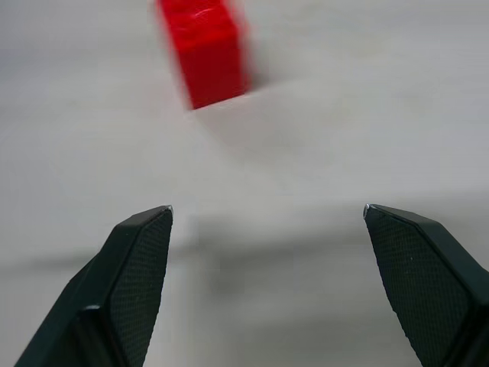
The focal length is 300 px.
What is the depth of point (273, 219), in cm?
11.4
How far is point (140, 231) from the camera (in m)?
0.073
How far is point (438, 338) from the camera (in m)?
0.066
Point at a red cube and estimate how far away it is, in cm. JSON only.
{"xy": [204, 30], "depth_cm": 11.0}
